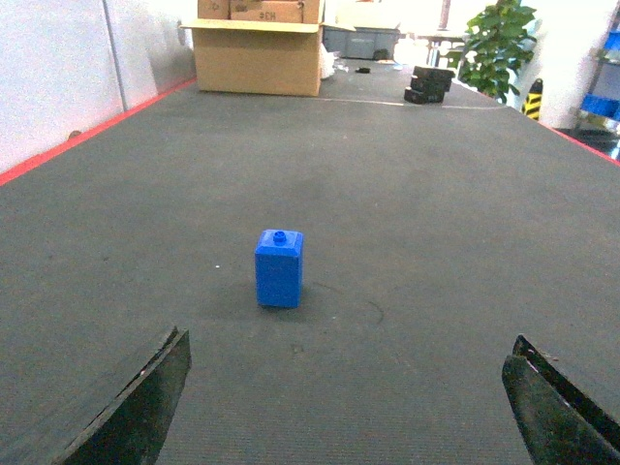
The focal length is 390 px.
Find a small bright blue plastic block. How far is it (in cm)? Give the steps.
Location: (278, 254)
Edge pixels: (279, 231), (279, 306)
Apparent span = 306 - 231 = 75 px
True span: about 8.2 cm
Depth = focal length * true span / apparent span = 390 * 8.2 / 75 = 42.6 cm
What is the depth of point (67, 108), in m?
0.93
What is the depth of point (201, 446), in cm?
29.0
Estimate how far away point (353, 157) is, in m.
0.89
